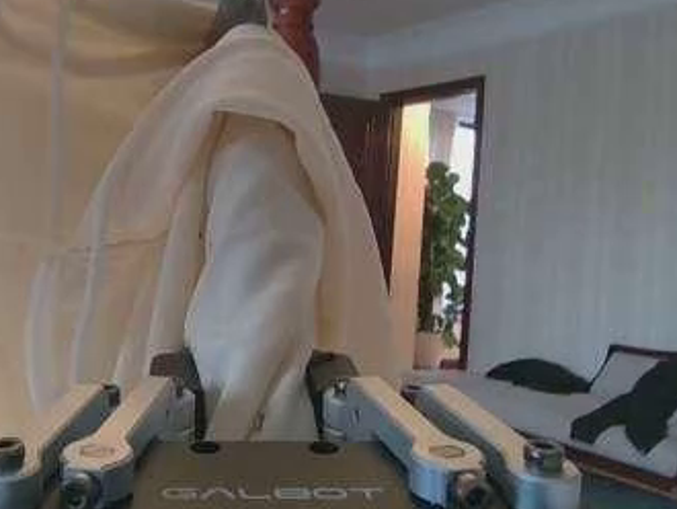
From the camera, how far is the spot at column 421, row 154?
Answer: 230 inches
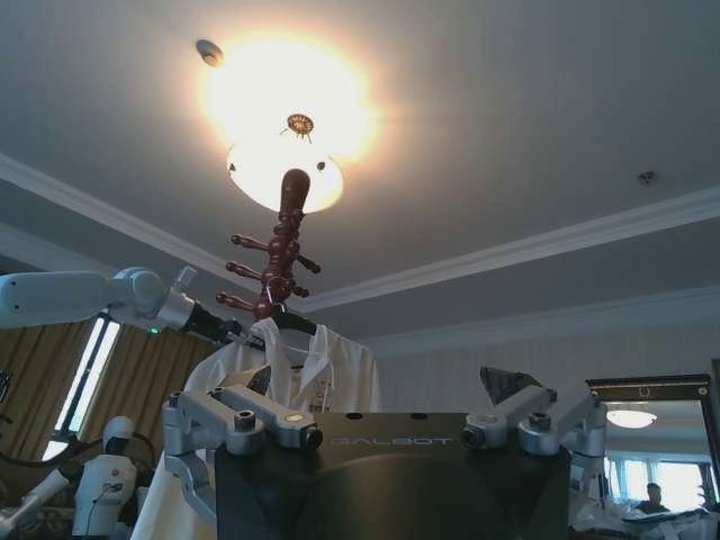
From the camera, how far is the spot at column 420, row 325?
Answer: 178 inches
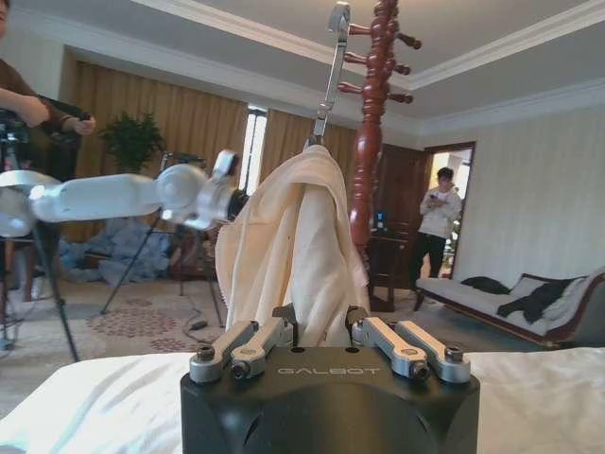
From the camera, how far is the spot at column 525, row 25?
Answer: 112 inches
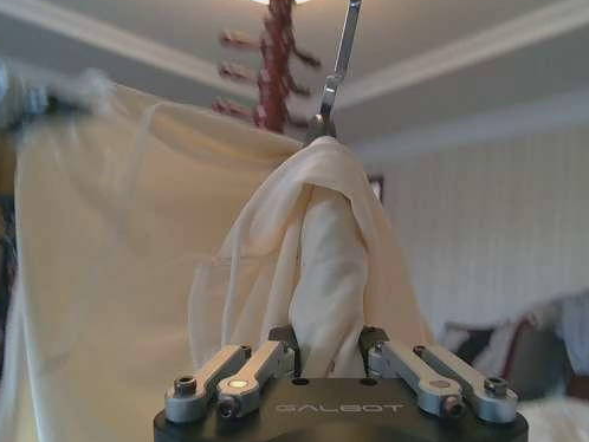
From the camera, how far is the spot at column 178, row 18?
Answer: 121 inches
